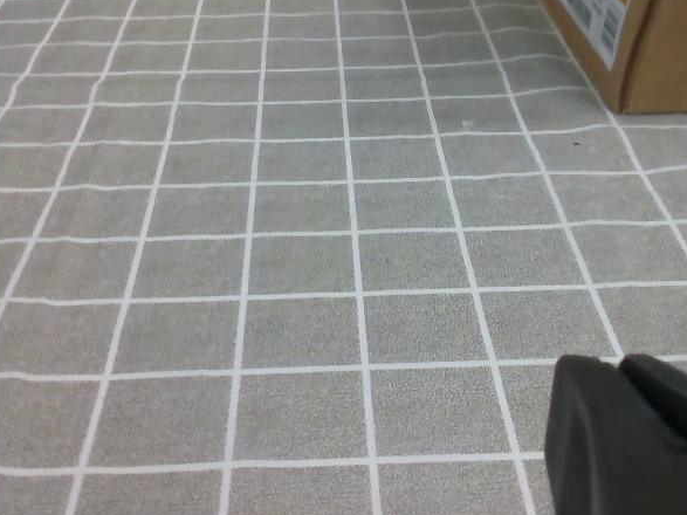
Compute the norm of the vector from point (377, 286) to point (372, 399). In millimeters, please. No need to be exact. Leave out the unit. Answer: 58
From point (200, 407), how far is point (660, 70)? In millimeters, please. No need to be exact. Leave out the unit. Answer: 288
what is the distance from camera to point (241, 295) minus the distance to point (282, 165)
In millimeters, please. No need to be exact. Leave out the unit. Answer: -68
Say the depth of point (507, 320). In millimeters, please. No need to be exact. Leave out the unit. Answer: 285
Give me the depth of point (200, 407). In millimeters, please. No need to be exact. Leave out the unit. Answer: 256
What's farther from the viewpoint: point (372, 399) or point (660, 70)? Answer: point (660, 70)
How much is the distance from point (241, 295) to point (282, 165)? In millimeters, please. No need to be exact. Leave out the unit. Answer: 93
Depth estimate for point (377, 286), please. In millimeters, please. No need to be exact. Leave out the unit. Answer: 300
